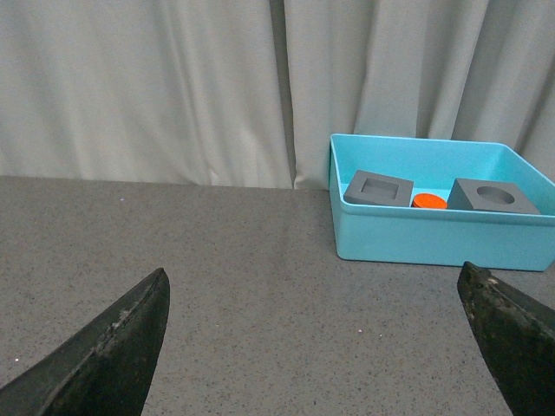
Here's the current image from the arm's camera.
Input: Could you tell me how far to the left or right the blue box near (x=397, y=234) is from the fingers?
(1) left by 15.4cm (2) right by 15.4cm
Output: (2)
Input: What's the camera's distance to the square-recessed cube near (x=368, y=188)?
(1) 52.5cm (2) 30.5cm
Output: (1)
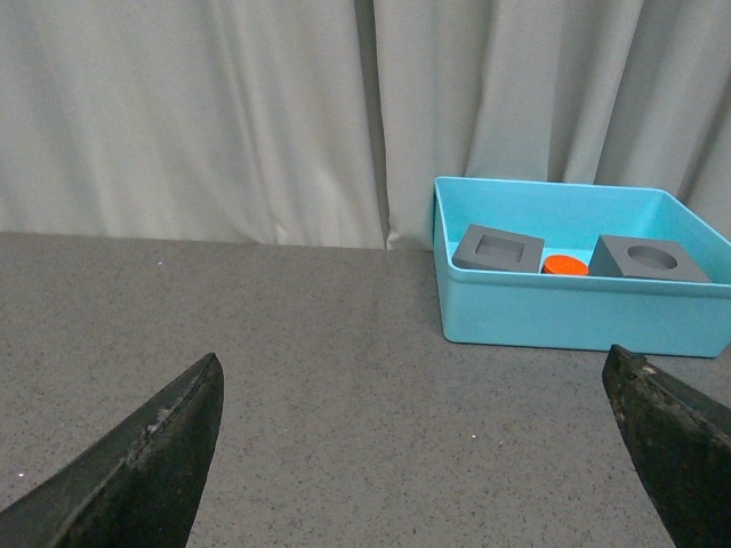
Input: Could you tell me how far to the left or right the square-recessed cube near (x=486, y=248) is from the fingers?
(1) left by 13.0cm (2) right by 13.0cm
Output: (2)
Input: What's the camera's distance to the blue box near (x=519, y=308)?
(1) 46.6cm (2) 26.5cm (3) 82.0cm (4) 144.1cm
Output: (1)
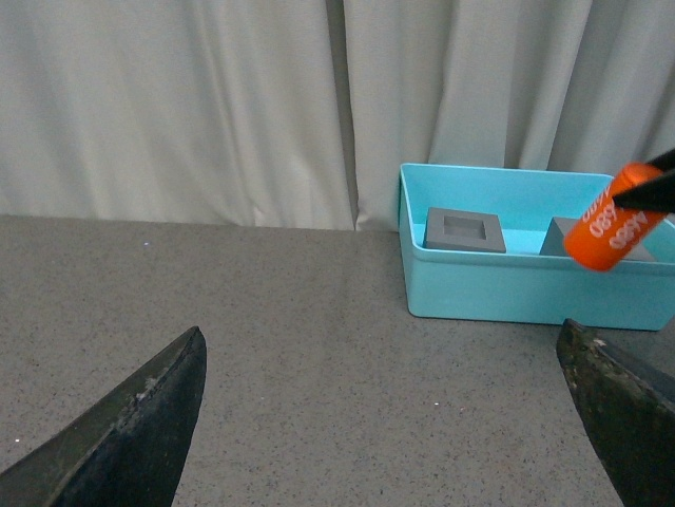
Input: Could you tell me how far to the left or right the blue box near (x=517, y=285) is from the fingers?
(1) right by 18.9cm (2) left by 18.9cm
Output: (1)
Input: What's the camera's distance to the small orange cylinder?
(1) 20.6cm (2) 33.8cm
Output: (2)
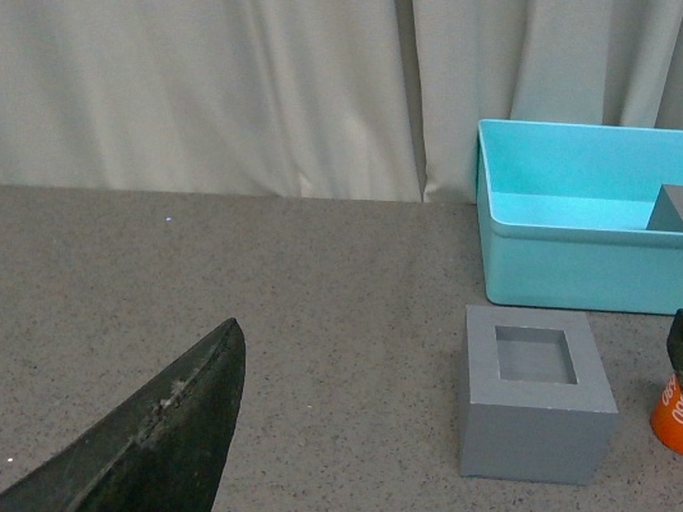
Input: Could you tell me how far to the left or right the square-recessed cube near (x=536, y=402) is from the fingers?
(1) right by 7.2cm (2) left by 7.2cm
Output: (1)
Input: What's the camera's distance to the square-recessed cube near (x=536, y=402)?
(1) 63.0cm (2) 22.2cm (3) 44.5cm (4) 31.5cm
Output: (4)
